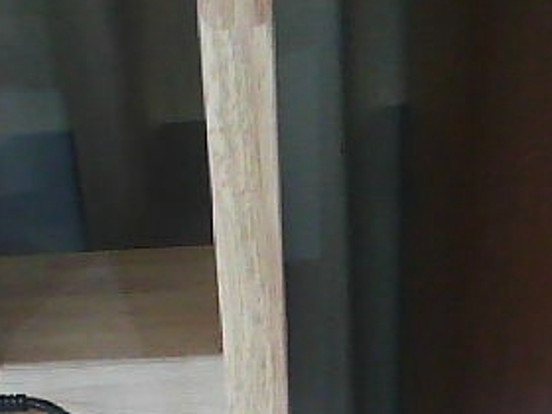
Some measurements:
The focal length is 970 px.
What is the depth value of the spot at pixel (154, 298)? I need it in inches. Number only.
20.5
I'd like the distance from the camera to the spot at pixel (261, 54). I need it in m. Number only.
0.249
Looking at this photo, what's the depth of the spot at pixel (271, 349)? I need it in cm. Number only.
27.7
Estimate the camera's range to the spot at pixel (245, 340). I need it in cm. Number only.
27.6
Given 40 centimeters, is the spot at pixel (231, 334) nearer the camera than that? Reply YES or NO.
YES
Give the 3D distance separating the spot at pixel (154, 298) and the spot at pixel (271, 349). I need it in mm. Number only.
252
